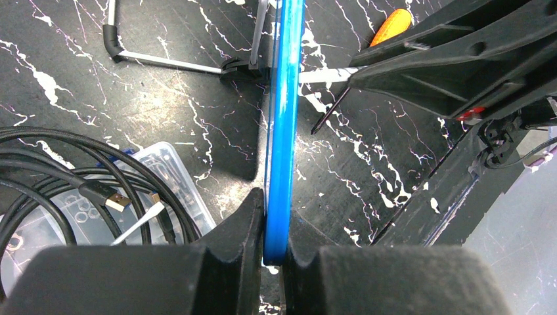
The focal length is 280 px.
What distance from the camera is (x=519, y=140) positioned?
0.444 metres

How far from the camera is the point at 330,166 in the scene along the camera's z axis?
0.328m

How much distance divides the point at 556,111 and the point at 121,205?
54.7cm

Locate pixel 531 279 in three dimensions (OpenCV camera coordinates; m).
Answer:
(0.440, 0.203, 0.478)

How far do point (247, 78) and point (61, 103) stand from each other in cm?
16.4

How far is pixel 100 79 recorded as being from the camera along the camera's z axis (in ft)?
0.799

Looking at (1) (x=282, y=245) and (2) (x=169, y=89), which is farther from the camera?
(2) (x=169, y=89)

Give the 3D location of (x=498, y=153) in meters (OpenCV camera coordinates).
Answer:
(0.337, -0.010, 0.418)

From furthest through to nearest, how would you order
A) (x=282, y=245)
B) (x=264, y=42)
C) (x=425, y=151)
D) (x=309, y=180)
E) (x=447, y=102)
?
(x=425, y=151) → (x=309, y=180) → (x=264, y=42) → (x=447, y=102) → (x=282, y=245)

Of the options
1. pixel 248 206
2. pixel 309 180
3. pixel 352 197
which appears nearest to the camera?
pixel 248 206

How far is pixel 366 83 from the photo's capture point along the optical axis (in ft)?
0.684

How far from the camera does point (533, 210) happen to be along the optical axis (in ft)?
1.546

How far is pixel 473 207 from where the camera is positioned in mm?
417

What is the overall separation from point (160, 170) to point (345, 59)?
23.9cm

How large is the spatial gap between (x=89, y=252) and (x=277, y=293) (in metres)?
0.310

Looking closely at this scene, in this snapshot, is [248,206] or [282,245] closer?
[282,245]

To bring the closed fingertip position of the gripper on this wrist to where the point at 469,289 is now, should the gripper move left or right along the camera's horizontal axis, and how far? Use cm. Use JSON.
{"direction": "right", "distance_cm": 2.4}

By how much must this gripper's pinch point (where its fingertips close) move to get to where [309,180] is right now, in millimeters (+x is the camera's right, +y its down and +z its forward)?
(42, 5, 169)

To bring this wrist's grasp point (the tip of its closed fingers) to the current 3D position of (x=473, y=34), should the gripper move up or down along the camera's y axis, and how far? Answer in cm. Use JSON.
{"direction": "up", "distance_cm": 9.0}

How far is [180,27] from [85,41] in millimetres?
81

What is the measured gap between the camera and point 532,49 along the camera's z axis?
0.147 m

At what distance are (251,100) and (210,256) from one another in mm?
264

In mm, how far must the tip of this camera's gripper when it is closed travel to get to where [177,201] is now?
94

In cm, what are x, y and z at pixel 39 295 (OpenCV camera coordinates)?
(-2.5, 1.5, 3.0)

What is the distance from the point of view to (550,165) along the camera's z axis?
0.482 m

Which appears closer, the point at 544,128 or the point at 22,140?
the point at 22,140

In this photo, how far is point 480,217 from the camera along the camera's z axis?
42.4 centimetres
